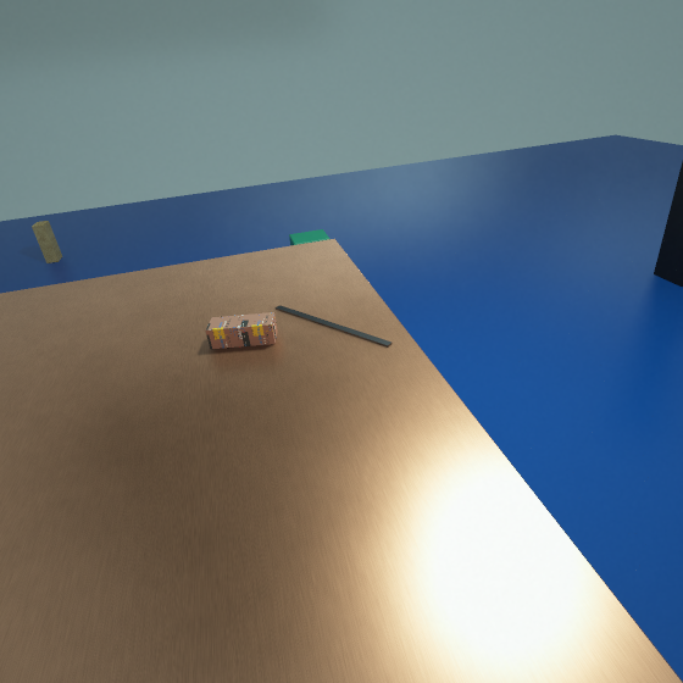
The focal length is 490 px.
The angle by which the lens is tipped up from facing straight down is 60°.
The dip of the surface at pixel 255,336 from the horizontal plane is 90°.
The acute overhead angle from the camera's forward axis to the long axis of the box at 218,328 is 88°.
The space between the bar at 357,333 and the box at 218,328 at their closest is 4.8 centimetres.
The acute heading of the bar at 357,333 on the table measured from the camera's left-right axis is 40°.
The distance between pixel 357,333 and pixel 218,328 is 19.5 centimetres.
